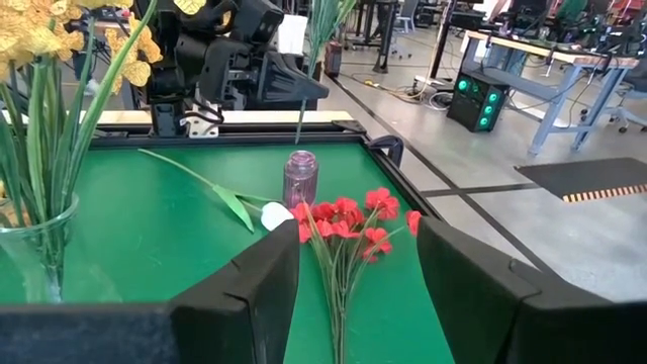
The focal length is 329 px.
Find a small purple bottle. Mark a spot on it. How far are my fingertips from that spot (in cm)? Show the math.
Where the fingertips would meet: at (353, 235), depth ≈ 10.9 cm
Small purple bottle: at (301, 179), depth ≈ 42.2 cm
Ahead = object depth - fingertip depth = 42.2 - 10.9 = 31.3 cm
Right of the fingertips ≈ -3.6 cm
Down from the fingertips ≈ -1.9 cm
Distance = √(ahead² + right² + down²) = √(31.3² + (-3.6)² + (-1.9)²) = 31.6 cm
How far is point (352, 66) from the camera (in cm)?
486.4
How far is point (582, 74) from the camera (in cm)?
270.8
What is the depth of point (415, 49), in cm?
535.4
